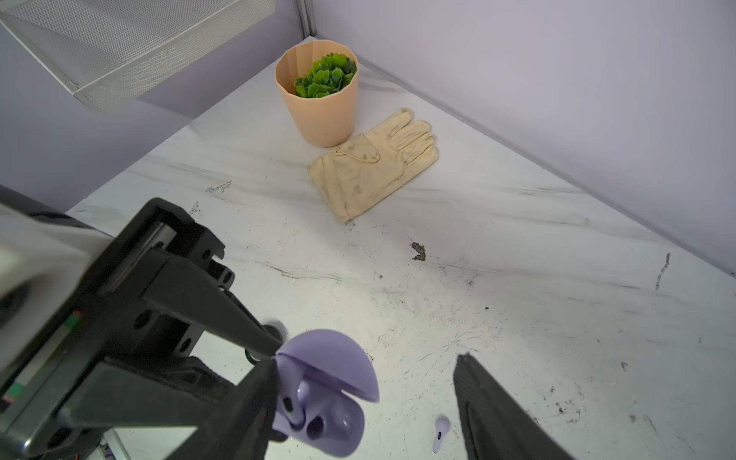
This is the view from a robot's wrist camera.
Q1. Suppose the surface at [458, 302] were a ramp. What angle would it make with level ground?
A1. About 0 degrees.

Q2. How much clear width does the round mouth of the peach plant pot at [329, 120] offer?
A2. About 128 mm.

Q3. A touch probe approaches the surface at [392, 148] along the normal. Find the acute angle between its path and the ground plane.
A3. About 85 degrees.

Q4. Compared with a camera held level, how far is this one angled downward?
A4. About 66 degrees.

